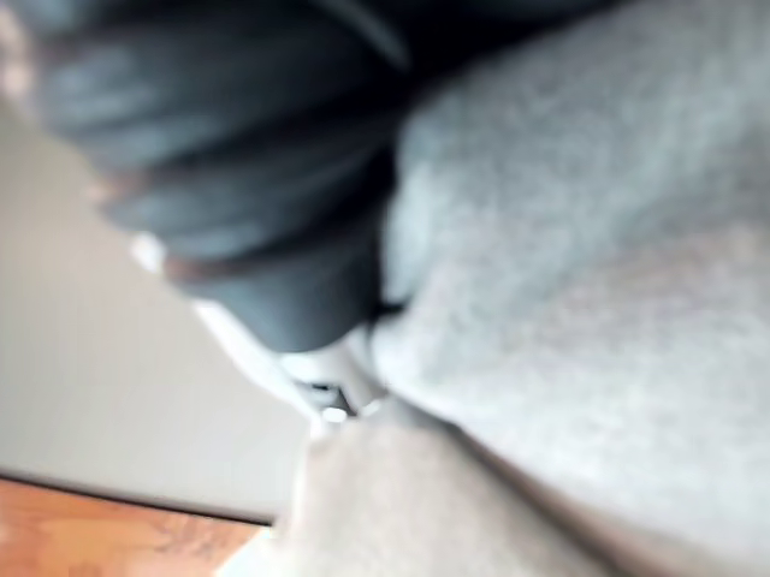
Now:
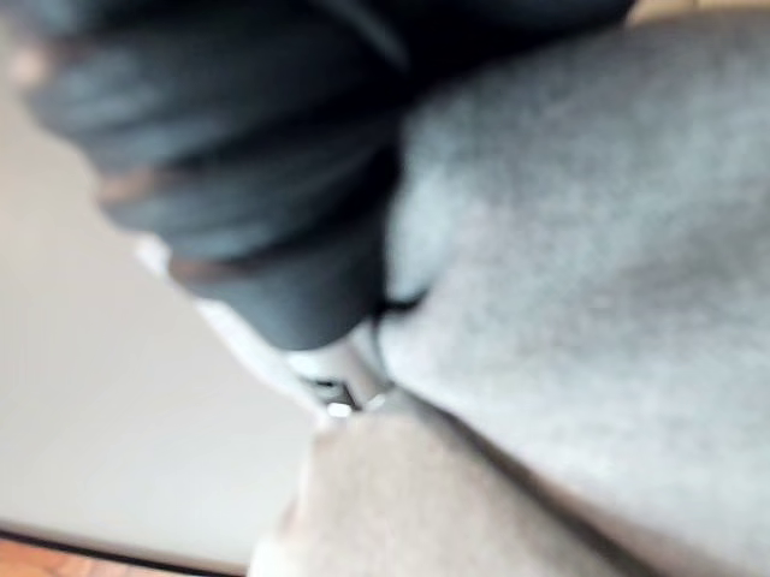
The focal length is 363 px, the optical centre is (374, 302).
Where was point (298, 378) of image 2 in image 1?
on the gripper
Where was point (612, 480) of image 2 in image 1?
moved
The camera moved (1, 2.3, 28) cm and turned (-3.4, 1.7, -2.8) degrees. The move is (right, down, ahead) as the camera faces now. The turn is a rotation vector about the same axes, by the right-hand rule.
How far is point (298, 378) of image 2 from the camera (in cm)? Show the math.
Same point in image 1: it moves with the camera, so can't triangulate
Depth ~ 8.9 cm
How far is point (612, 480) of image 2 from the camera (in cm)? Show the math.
Same point in image 1: it moved, so can't triangulate
Depth ~ 6.5 cm
